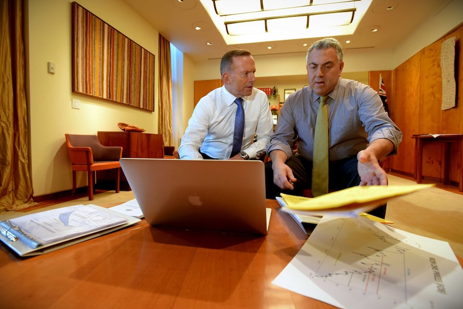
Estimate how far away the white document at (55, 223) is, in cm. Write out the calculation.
Edges: (0, 224), (126, 219)
Physical span ≈ 31.7 cm
Apparent span = sqrt((126 - 0)^2 + (224 - 219)^2) = 126 px
Focal length ≈ 230 px
Distance from the camera = focal length * physical span / apparent span = 230 * 31.7 / 126 = 57.9 cm
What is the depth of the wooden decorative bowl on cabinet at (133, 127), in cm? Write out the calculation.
Edges: (117, 123), (145, 130)
Physical span ≈ 39.0 cm
Apparent span = sqrt((145 - 117)^2 + (130 - 123)^2) = 29 px
Distance from the camera = focal length * physical span / apparent span = 230 * 39.0 / 29 = 309.3 cm
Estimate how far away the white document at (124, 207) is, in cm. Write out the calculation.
Edges: (109, 209), (136, 199)
Physical span ≈ 10.1 cm
Apparent span = sqrt((136 - 109)^2 + (209 - 199)^2) = 29 px
Distance from the camera = focal length * physical span / apparent span = 230 * 10.1 / 29 = 80.1 cm
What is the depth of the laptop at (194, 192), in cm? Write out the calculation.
Edges: (131, 191), (265, 194)
Physical span ≈ 28.6 cm
Apparent span = sqrt((265 - 131)^2 + (194 - 191)^2) = 134 px
Distance from the camera = focal length * physical span / apparent span = 230 * 28.6 / 134 = 49.1 cm
